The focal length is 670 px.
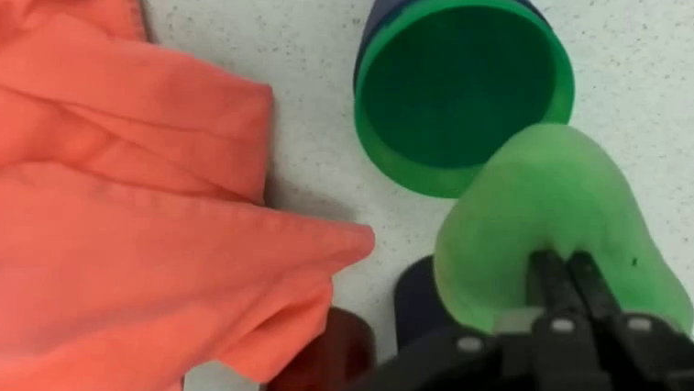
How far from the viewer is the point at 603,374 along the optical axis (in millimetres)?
99

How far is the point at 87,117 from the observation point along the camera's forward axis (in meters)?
0.281

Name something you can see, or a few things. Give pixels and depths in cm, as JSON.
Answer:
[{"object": "coral cloth", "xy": [72, 250], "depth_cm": 28.2}]

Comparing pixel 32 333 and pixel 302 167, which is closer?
pixel 32 333

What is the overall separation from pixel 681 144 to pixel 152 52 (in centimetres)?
27.3

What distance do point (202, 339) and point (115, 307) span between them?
0.051 m

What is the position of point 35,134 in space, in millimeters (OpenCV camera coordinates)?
(-119, -23, 278)

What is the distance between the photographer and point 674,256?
1.328 feet

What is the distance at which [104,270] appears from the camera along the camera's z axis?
0.954 feet

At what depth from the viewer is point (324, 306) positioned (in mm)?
395

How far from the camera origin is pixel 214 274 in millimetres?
314

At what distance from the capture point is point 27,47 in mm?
273

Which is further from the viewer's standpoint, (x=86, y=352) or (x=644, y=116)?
(x=644, y=116)

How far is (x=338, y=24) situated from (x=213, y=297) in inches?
5.59

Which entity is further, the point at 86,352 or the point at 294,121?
the point at 294,121

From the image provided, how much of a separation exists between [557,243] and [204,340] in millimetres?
224

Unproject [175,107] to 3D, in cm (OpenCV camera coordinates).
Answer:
(-7.1, -3.7, 29.6)

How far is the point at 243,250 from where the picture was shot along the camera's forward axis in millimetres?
311
